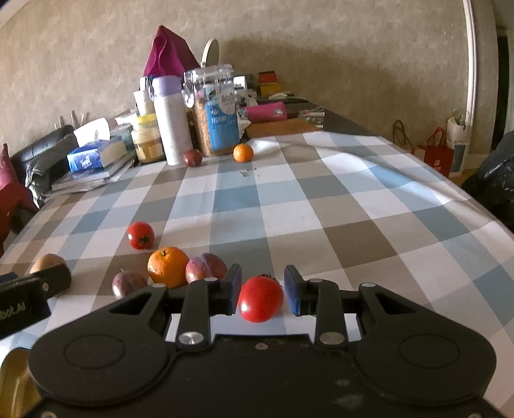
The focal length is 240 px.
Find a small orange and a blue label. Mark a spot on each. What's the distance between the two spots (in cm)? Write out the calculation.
Small orange: pixel (243, 153), depth: about 44.0 cm
Blue label: pixel (220, 103), depth: about 43.5 cm
Difference across the image: about 11.3 cm
Depth difference = 44.0 - 43.5 = 0.5 cm
Distance = sqrt(difference across the image^2 + depth difference^2) = sqrt(11.3^2 + 0.5^2) = 11.3 cm
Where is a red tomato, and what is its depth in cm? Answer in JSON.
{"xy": [261, 296], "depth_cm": 16.5}
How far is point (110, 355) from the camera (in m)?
0.04
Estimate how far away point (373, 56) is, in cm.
134.0
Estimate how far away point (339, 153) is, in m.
0.42
